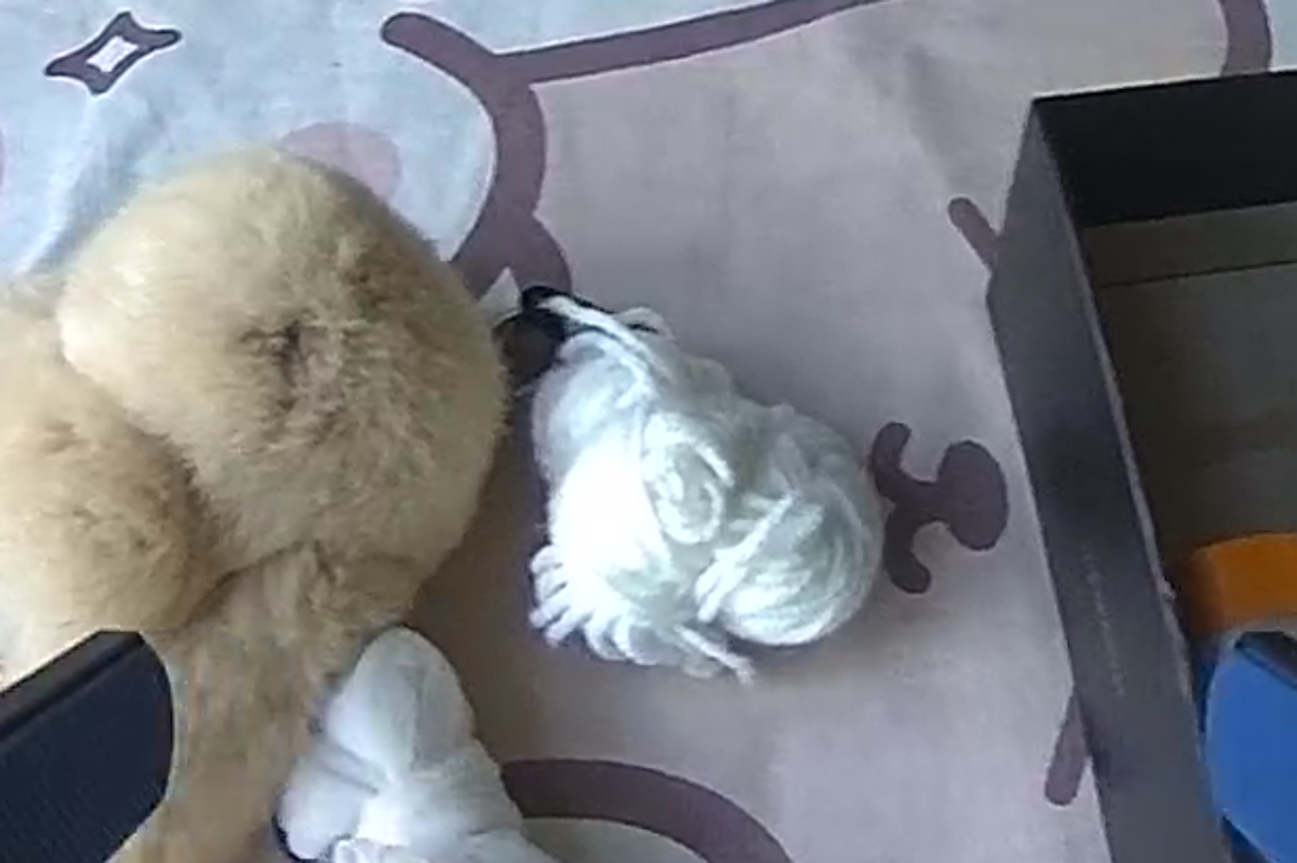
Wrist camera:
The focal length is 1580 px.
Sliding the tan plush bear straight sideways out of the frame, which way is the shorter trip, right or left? left
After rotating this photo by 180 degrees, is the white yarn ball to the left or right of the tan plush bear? left
